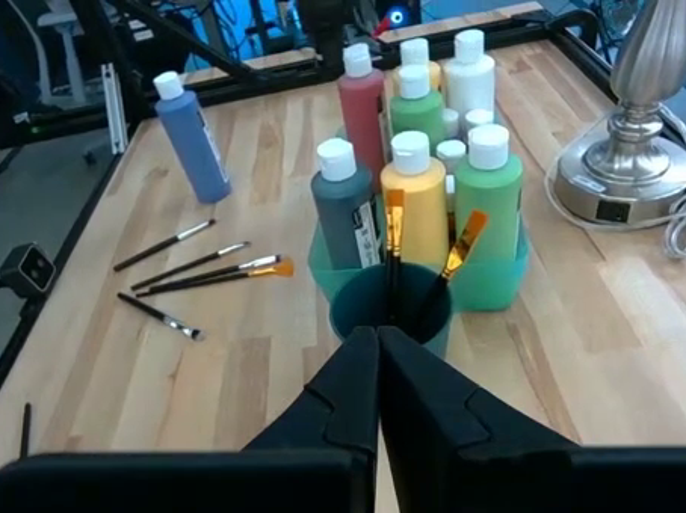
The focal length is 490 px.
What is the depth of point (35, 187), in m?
2.65
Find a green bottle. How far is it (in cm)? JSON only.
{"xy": [417, 104], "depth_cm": 44.7}
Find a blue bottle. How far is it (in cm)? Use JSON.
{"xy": [179, 107], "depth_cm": 55.5}
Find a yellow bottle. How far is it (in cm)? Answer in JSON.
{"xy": [413, 174], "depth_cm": 35.9}
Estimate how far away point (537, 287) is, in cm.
44.8
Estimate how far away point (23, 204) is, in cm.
255.3
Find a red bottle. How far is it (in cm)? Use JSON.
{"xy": [363, 80], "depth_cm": 50.1}
